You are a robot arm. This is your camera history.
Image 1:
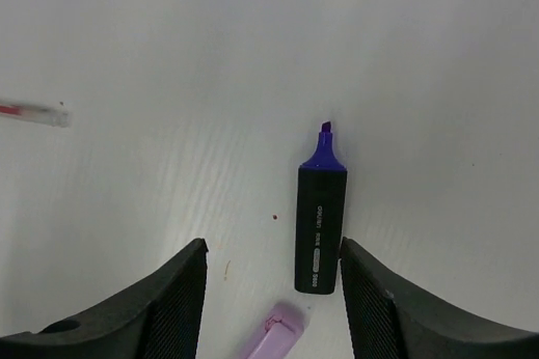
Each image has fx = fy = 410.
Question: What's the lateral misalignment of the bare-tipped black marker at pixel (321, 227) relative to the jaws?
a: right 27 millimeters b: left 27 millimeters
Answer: a: right 27 millimeters

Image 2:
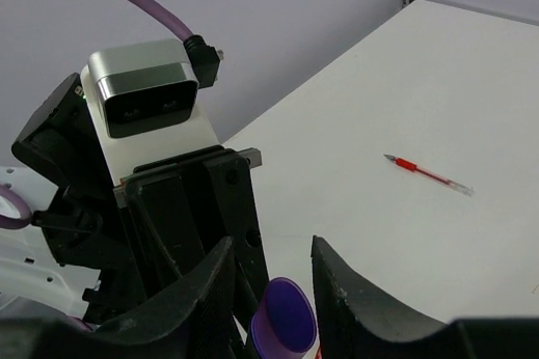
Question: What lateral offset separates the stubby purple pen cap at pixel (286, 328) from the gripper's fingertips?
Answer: Right 5 millimeters.

